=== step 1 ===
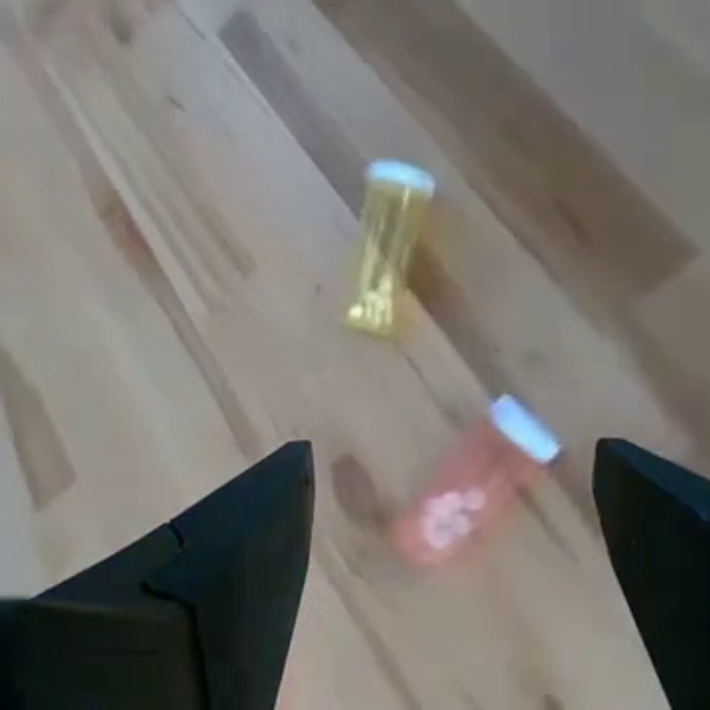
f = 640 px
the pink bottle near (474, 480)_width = 2.9 cm
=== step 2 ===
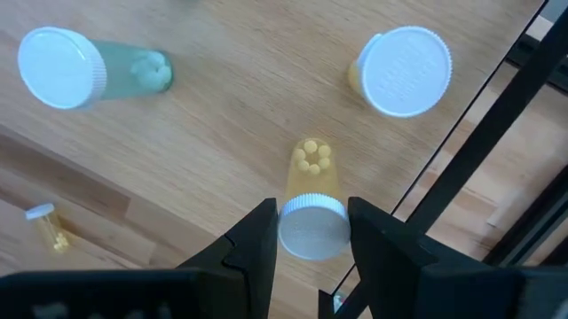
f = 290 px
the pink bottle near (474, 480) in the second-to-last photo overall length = 7.1 cm
